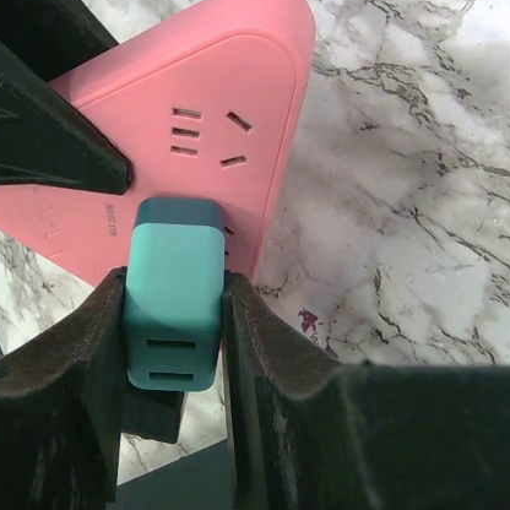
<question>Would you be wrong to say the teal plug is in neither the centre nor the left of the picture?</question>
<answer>Yes.</answer>
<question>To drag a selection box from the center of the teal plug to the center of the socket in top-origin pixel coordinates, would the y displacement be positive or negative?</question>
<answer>Negative.</answer>
